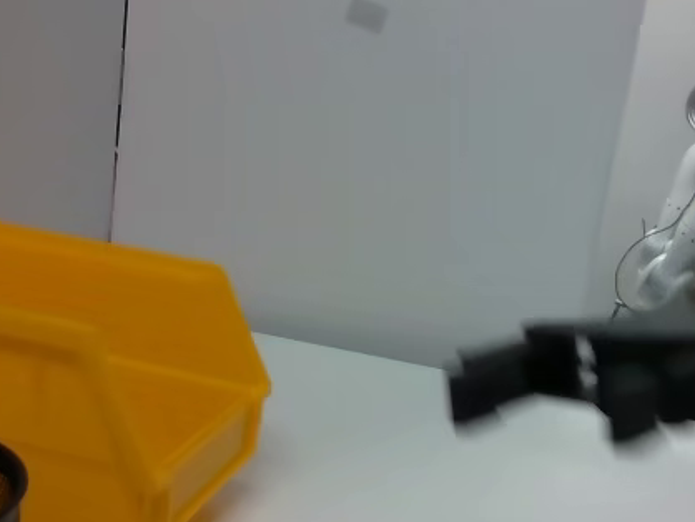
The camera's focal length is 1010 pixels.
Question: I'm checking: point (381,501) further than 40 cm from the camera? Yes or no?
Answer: Yes

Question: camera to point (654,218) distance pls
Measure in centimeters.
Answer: About 242.0 cm

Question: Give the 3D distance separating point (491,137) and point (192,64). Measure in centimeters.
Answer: About 24.7 cm

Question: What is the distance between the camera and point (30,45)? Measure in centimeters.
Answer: About 69.4 cm

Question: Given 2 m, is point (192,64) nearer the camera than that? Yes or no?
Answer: Yes

